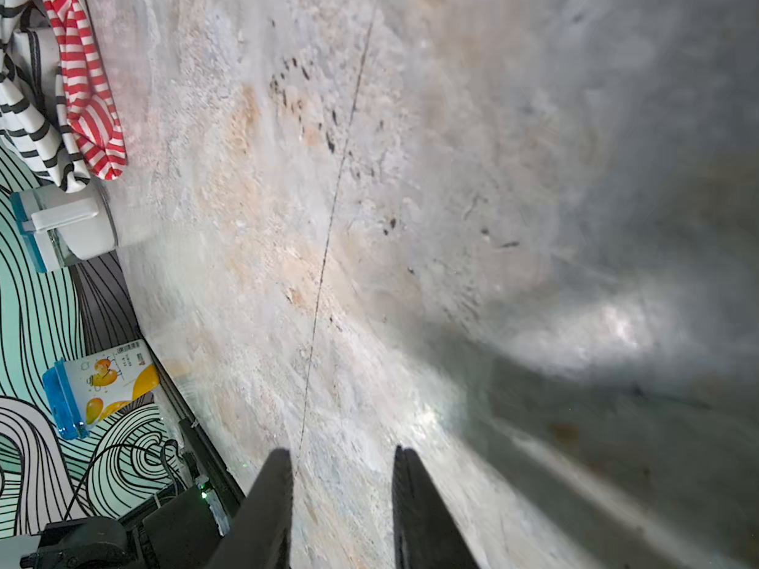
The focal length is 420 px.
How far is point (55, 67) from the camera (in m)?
0.279
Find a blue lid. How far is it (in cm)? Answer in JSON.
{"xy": [67, 417], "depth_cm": 48.5}
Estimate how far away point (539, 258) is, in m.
0.069
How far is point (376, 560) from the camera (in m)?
0.160
